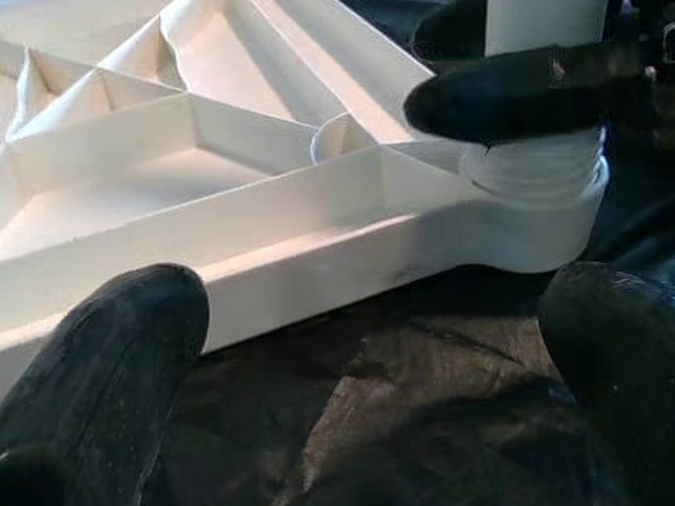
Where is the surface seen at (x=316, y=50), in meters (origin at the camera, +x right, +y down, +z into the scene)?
(-0.012, -0.113, 0.325)

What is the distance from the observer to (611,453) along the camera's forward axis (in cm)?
8.3

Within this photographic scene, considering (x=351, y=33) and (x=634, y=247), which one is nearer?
(x=634, y=247)

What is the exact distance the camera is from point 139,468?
7.5 centimetres

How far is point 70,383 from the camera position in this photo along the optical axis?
0.202 ft

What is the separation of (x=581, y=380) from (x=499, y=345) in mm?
89

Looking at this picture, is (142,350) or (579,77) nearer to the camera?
(142,350)

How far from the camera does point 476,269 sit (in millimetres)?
204

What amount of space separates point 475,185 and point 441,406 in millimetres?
72

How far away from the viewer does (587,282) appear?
0.088 meters

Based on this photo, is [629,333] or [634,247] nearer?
[629,333]

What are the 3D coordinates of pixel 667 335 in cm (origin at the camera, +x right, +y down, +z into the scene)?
(4.0, 1.0, 7.1)

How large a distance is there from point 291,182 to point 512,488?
0.111 meters

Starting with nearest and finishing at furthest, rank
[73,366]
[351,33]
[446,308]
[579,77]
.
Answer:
[73,366]
[579,77]
[446,308]
[351,33]

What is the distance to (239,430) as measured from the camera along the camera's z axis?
0.543 feet

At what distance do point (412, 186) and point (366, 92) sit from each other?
0.321ft

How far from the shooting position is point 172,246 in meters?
0.188

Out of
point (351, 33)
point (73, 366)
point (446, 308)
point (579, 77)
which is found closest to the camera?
point (73, 366)

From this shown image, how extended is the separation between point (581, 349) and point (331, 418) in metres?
0.092

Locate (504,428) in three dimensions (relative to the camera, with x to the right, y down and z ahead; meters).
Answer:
(0.045, 0.047, 0.157)

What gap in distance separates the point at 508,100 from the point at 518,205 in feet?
0.136

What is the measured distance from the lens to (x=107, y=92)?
0.292 meters

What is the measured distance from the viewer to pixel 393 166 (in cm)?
20.1
